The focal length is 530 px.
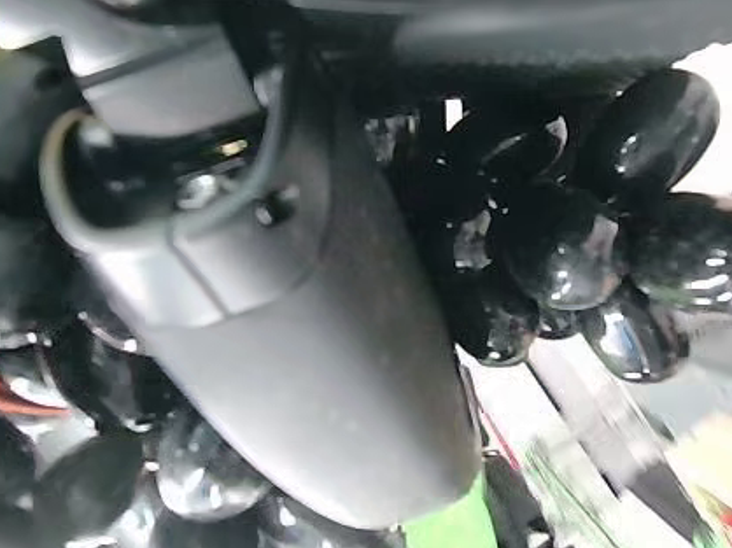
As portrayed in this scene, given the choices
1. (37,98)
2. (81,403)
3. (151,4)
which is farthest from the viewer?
(81,403)

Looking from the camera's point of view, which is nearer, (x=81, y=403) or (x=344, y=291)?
(x=344, y=291)

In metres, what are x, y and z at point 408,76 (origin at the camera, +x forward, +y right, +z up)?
(0.070, 0.006, 0.026)

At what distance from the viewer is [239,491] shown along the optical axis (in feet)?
0.317

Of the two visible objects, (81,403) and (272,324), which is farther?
(81,403)

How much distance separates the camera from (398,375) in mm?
78

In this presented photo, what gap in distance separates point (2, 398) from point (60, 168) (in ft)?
0.211

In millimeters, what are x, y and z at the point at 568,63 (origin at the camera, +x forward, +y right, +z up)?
(64, 26, 27)

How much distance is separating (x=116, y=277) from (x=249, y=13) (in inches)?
1.24

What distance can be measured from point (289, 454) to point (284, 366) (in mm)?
18

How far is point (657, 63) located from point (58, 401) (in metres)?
0.112

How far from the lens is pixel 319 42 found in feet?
0.198

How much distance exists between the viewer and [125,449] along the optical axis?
0.106 meters

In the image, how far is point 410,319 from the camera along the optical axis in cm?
7.8

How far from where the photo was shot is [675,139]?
0.083 m

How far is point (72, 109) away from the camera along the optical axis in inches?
2.60

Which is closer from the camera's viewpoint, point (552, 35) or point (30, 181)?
point (552, 35)

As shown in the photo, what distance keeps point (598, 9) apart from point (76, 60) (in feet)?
0.167

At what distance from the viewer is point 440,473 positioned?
0.091 meters

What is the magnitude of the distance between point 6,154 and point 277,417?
0.167 feet

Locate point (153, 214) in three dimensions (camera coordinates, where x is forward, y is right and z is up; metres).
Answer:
(0.060, -0.023, 0.007)

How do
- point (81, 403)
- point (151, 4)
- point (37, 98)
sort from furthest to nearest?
point (81, 403) → point (37, 98) → point (151, 4)

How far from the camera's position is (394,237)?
75 mm
